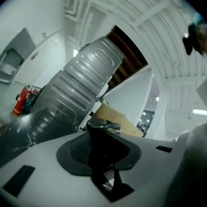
Given the spot at (x=110, y=130) and the spot at (x=99, y=96), the farther one from the lens is the spot at (x=99, y=96).
The spot at (x=141, y=90) appears at a camera distance of 1.30m.
In the real scene, the spot at (x=59, y=65) and the spot at (x=110, y=130) are separated by 3.79m, point to point.
Between the spot at (x=59, y=65) and the spot at (x=113, y=100), the lens is nearest to the spot at (x=113, y=100).
Relative to the camera, the spot at (x=122, y=80) is deeper than the spot at (x=71, y=118) by 1.35m.
